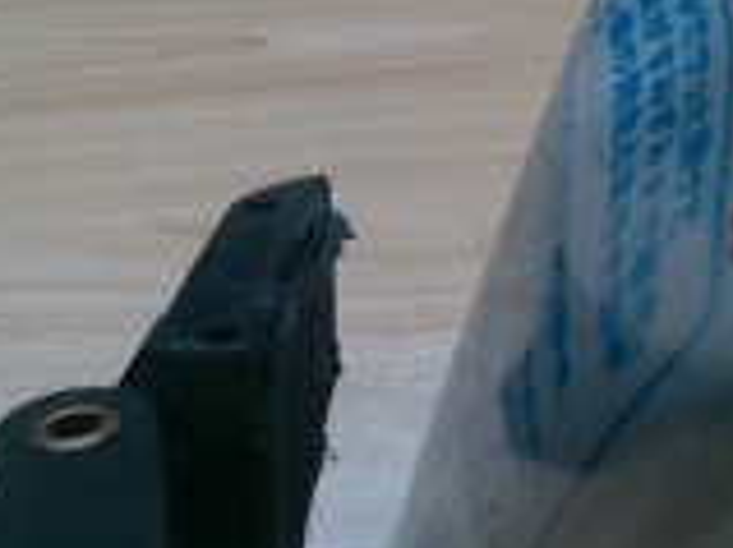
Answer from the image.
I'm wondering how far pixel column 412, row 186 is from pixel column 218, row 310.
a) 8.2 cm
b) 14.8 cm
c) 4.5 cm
b
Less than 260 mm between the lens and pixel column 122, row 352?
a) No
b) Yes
b
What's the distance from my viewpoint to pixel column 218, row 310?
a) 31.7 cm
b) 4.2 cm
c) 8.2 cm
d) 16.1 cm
c
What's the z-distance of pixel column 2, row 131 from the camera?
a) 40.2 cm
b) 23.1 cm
b
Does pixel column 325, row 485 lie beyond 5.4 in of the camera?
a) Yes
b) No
a
